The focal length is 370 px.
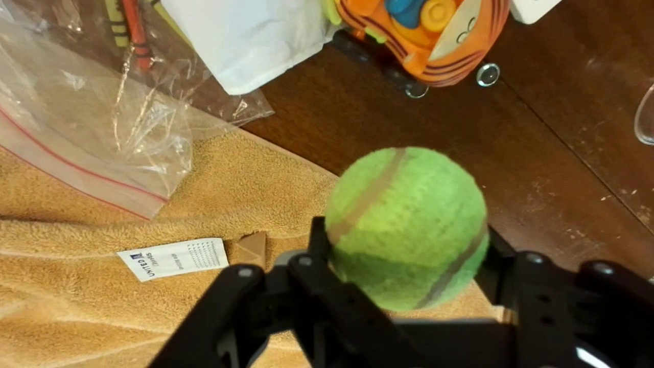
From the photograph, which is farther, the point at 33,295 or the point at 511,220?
the point at 511,220

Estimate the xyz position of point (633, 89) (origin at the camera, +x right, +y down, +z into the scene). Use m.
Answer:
(0.283, -0.090, 0.349)

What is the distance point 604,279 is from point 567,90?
28.5 cm

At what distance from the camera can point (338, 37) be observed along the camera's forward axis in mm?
251

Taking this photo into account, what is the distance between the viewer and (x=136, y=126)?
23.3 cm

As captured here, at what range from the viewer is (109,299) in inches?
13.26

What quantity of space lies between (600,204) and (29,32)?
536 mm

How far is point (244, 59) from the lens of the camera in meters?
0.226

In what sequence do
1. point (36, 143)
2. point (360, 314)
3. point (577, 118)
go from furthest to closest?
point (577, 118) > point (36, 143) > point (360, 314)

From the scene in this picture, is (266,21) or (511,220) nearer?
(266,21)

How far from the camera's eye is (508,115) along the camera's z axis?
1.109ft

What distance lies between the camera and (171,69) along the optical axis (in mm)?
254

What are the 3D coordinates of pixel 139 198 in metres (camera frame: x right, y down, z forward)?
(-0.134, 0.009, 0.265)

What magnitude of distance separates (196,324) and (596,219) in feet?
1.638

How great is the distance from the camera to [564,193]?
1.351 feet

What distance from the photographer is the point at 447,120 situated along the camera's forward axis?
1.076 ft

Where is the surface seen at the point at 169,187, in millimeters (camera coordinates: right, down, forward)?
(-116, 1, 273)

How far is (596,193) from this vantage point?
0.422 m

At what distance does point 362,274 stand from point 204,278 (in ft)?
0.856

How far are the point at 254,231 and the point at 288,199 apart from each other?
42mm

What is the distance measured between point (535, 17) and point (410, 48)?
4.83 inches

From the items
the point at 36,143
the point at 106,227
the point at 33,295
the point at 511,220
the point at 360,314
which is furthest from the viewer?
the point at 511,220
